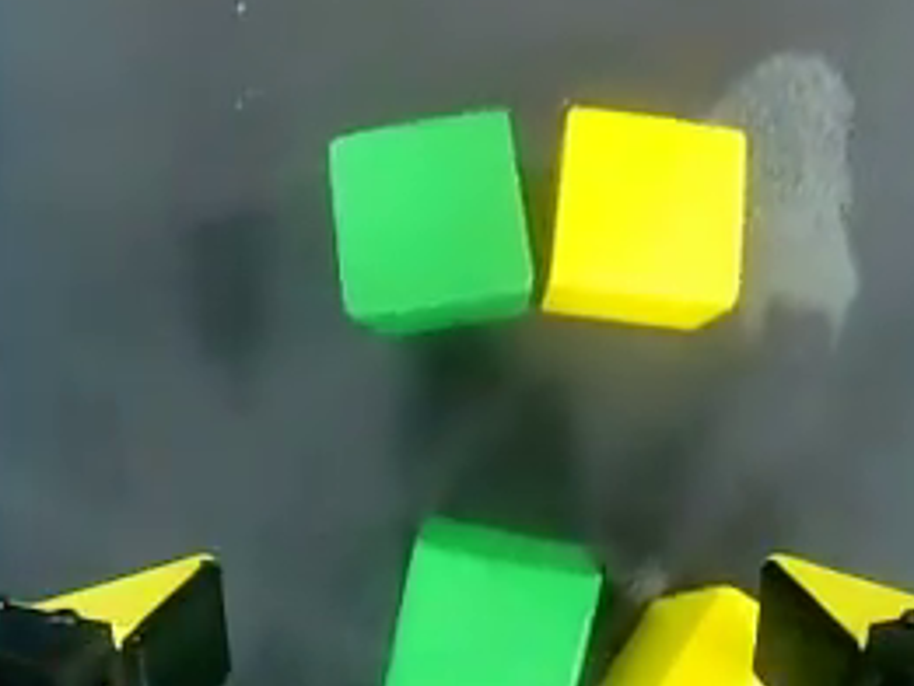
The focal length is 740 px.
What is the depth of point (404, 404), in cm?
13.5
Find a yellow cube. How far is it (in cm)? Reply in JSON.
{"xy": [653, 187], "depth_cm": 11.1}
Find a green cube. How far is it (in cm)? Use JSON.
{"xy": [499, 607], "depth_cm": 9.9}
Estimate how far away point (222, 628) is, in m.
0.099
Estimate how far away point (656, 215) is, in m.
0.110
